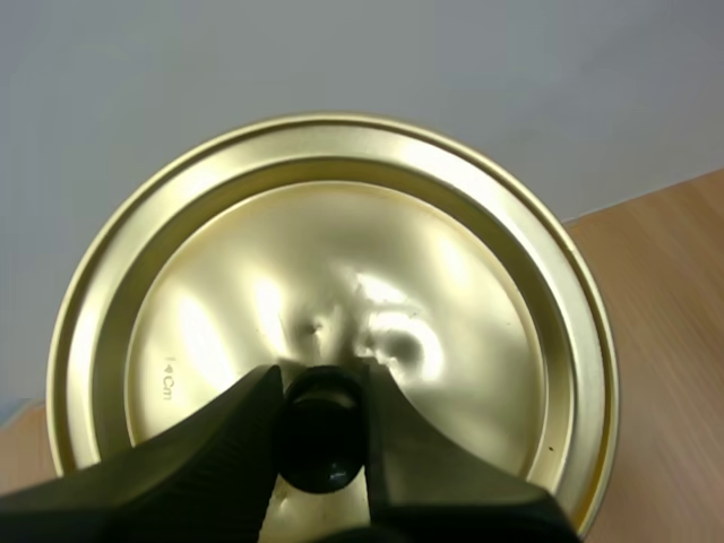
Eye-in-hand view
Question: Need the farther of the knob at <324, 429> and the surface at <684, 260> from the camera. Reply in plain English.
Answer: When the knob at <324, 429> and the surface at <684, 260> are compared by camera distance, the farther is the surface at <684, 260>.

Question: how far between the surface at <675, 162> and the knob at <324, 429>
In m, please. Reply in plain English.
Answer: A string stretched from the surface at <675, 162> to the knob at <324, 429> would measure 0.449 metres.

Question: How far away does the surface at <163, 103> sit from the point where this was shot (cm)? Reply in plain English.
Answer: The distance between the lens and the surface at <163, 103> is 22.4 centimetres.

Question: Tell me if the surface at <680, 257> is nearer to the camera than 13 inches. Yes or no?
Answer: no

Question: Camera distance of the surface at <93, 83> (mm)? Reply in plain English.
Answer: The camera is separated from the surface at <93, 83> by 214 millimetres.

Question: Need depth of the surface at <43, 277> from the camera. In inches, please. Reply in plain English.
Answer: In camera coordinates, the surface at <43, 277> has a depth of 11.0 inches.

